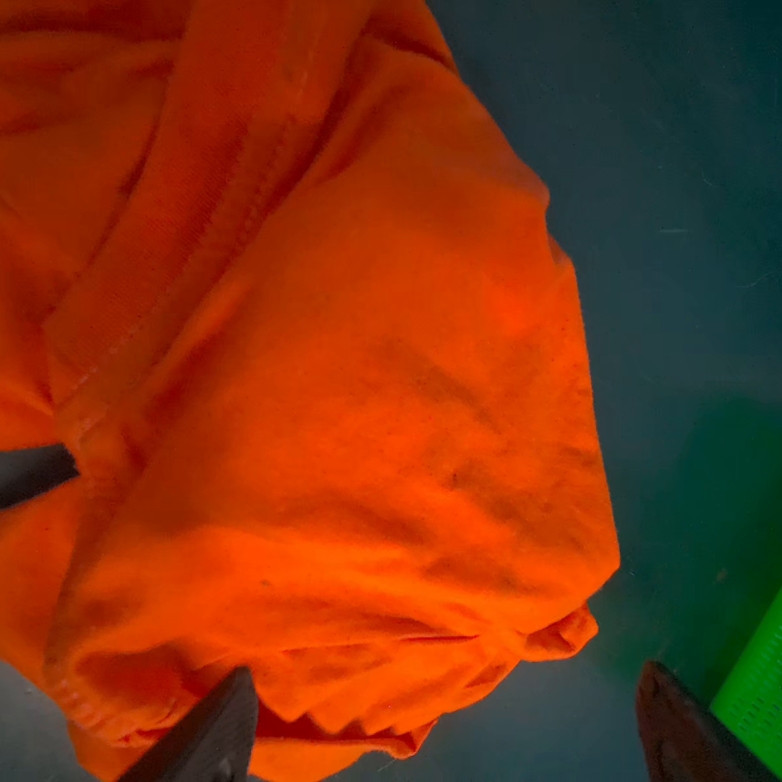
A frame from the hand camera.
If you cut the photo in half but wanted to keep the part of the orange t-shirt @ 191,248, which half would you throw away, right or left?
Right.

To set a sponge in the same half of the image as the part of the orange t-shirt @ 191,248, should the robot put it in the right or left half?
Left.

